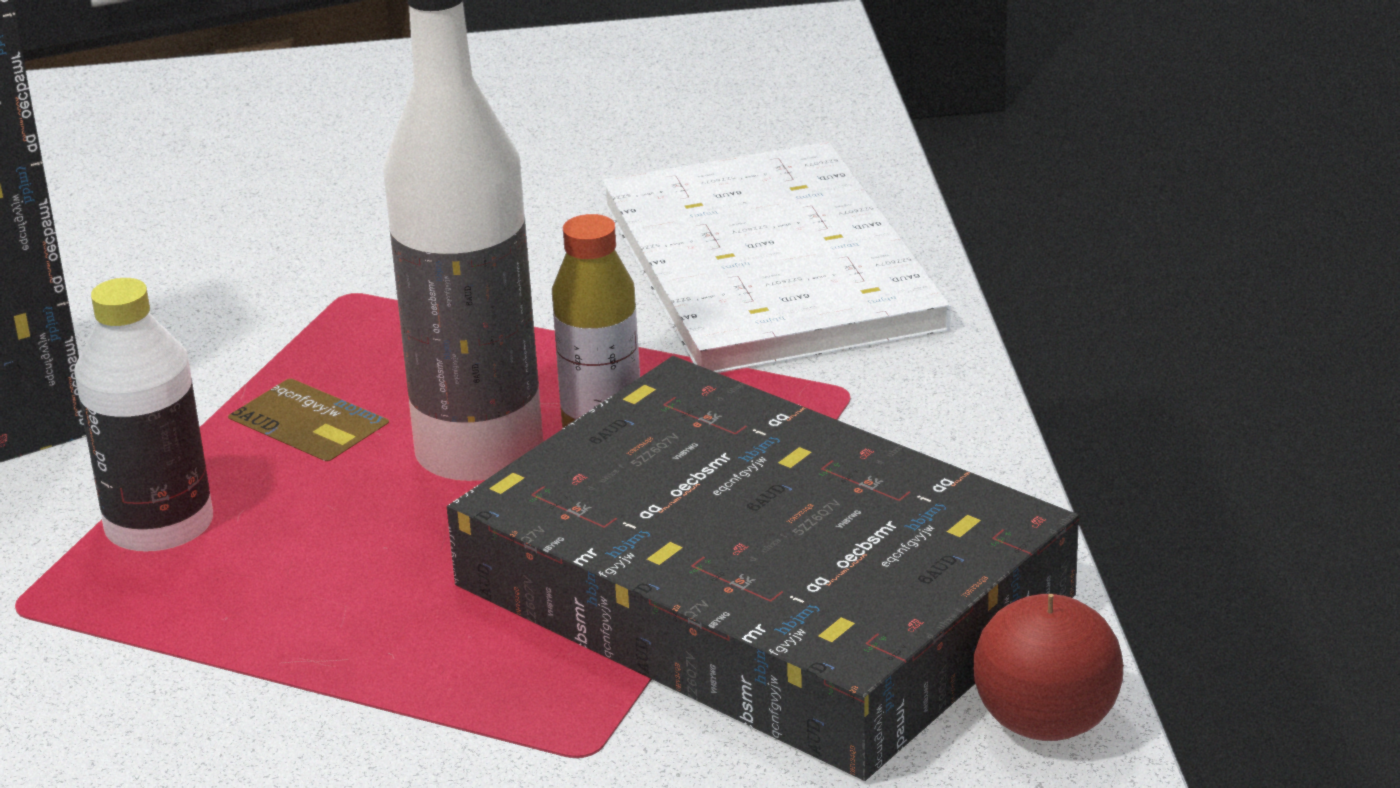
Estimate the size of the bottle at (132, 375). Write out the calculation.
Actual span ≈ 15.7 cm
Endpoints: (116, 278), (163, 549)
Apparent span = √((163 − 116)² + (549 − 278)²) = 275 px
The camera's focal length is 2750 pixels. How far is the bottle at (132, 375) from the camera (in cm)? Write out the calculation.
Depth = focal length × actual span / apparent span = 2750 × 15.7 / 275 = 157.0 cm
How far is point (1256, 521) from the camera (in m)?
2.67
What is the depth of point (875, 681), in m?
1.33
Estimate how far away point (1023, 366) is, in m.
2.93
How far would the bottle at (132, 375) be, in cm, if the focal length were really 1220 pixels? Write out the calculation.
Depth = focal length × actual span / apparent span = 1220 × 15.7 / 275 = 69.7 cm
